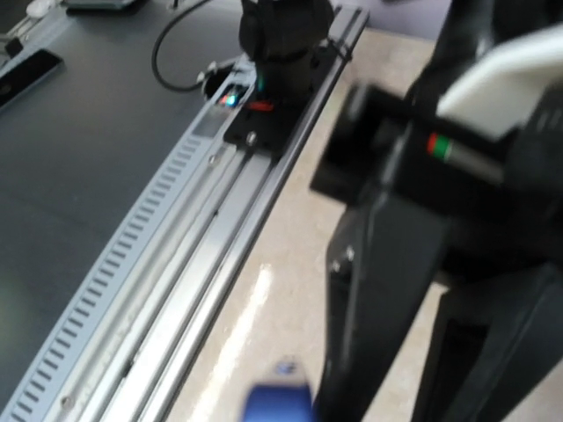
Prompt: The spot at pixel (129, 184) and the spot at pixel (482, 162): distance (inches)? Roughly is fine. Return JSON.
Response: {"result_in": 16}

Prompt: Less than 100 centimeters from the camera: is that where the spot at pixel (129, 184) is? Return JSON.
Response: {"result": true}

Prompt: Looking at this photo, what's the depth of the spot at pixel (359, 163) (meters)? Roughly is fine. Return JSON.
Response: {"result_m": 0.13}

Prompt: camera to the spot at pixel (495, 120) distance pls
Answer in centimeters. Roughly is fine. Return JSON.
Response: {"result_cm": 11}

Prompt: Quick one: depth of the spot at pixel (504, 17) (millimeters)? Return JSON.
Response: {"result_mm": 134}

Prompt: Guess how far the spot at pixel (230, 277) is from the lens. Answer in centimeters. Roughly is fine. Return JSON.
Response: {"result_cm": 39}

